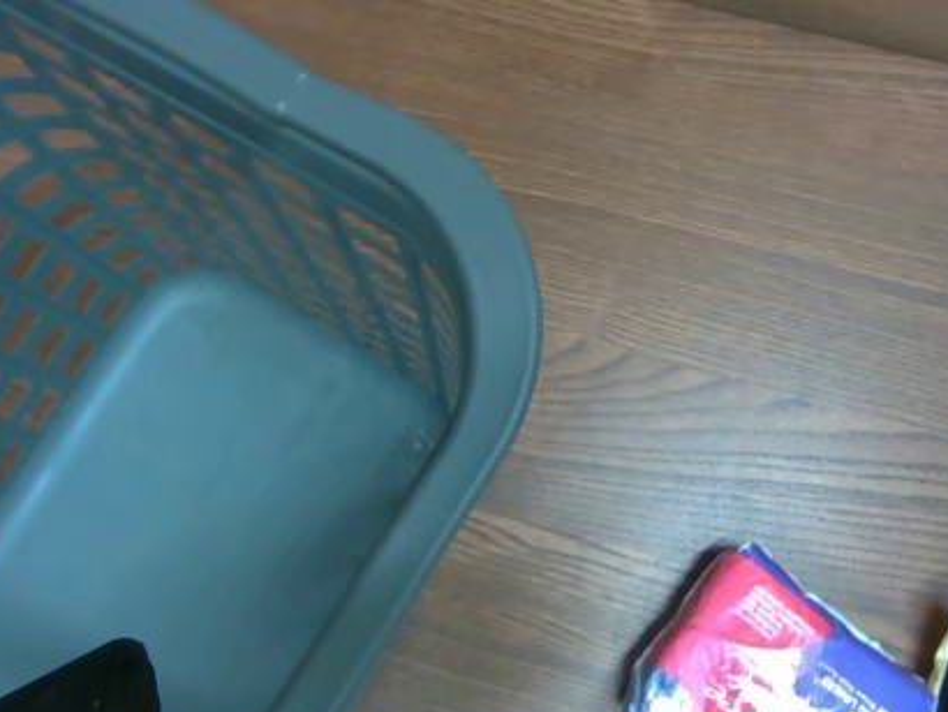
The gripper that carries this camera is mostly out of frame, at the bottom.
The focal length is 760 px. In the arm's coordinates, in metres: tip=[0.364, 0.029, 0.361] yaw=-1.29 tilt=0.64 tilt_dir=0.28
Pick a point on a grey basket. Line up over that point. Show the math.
Grey basket: at (169, 313)
Where the gripper would land: (530, 584)
Offset right in the picture ~ -0.228 m
Offset up in the picture ~ 0.163 m
Picture right, in the arm's axes = (cos(yaw), sin(yaw)) = (cos(-1.29), sin(-1.29)) = (0.277, -0.961)
Picture up, in the arm's axes = (-sin(yaw), cos(yaw)) = (0.961, 0.277)
Move = offset right * picture right + offset up * picture up = -0.228 * (0.277, -0.961) + 0.163 * (0.961, 0.277) = (0.093, 0.264) m
Goal = tip + move = (0.364, 0.029) + (0.093, 0.264) = (0.457, 0.293) m
Distance to move = sqrt(0.093**2 + 0.264**2) = 0.280 m
Already lined up (within 0.02 m)? 0.280 >= 0.02, so no
